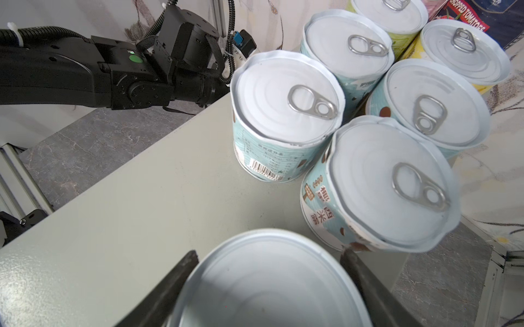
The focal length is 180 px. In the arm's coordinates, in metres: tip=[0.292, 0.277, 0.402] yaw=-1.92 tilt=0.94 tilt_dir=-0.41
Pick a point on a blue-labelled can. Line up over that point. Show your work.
Blue-labelled can: at (287, 113)
Spot straight below the gripper: (267, 262)
Error right in the picture ≈ 0.012 m
Error up in the picture ≈ 0.076 m
Picture right, in the arm's axes = (cos(yaw), sin(yaw)) = (cos(-1.92), sin(-1.92)) = (-0.342, -0.940)
Picture up, in the arm's axes = (-sin(yaw), cos(yaw)) = (0.940, -0.342)
Move = error right × picture right + error up × picture up = 0.012 × (-0.342, -0.940) + 0.076 × (0.940, -0.342) = (0.067, -0.037) m
New position = tip + move = (0.292, 0.277) + (0.067, -0.037) = (0.359, 0.240) m
Length of the move = √(0.067² + (-0.037)²) = 0.077 m
Lined up before the move (within 0.02 m)? 0.077 ≥ 0.02, so no
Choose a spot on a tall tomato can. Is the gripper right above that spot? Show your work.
Tall tomato can: at (482, 14)
Spot straight below the gripper: (267, 262)
Error right in the picture ≈ 0.192 m
Error up in the picture ≈ 0.182 m
Picture right, in the arm's axes = (cos(yaw), sin(yaw)) = (cos(-1.92), sin(-1.92)) = (-0.342, -0.940)
Picture up, in the arm's axes = (-sin(yaw), cos(yaw)) = (0.940, -0.342)
Move = error right × picture right + error up × picture up = 0.192 × (-0.342, -0.940) + 0.182 × (0.940, -0.342) = (0.105, -0.243) m
New position = tip + move = (0.292, 0.277) + (0.105, -0.243) = (0.397, 0.034) m
Length of the move = √(0.105² + (-0.243)²) = 0.265 m
Lined up (within 0.02 m)? 0.265 ≥ 0.02, so no
